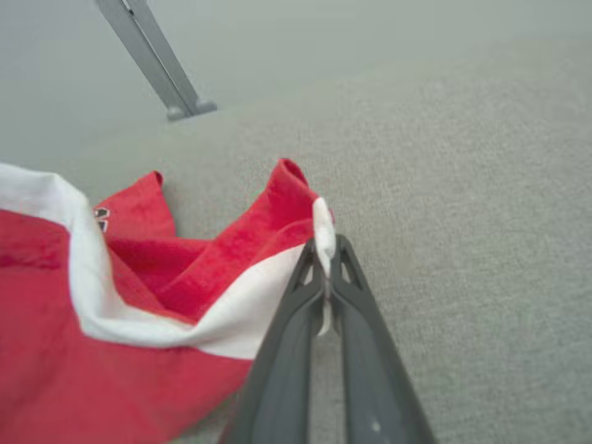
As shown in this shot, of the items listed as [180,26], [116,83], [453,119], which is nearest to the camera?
[453,119]

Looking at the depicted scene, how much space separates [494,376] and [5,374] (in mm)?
235

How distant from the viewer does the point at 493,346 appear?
0.134 metres

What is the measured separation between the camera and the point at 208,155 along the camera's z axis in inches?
10.92

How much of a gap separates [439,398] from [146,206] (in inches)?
8.65

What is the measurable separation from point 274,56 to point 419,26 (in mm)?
283

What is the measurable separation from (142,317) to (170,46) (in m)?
0.614

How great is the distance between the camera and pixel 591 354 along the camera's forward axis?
122 millimetres

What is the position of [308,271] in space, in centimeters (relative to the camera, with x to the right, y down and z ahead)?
(0.4, 1.5, 9.2)

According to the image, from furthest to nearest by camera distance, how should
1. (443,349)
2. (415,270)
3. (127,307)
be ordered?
1. (415,270)
2. (443,349)
3. (127,307)

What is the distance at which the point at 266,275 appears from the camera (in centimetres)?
10.3

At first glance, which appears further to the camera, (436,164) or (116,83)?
(116,83)

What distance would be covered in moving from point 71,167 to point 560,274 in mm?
431

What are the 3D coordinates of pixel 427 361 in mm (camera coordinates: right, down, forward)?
(61, 65, 137)

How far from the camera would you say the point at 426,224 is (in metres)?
0.178

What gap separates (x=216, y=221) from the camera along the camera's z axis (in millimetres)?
220

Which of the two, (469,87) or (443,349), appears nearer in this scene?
(443,349)

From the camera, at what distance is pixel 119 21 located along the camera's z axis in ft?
1.753

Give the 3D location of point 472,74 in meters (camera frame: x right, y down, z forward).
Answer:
(0.160, -0.134, 0.264)

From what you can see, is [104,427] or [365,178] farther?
[365,178]

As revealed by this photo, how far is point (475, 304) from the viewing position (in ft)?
0.479

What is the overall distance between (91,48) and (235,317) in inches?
26.69

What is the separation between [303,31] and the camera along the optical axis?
0.562 meters
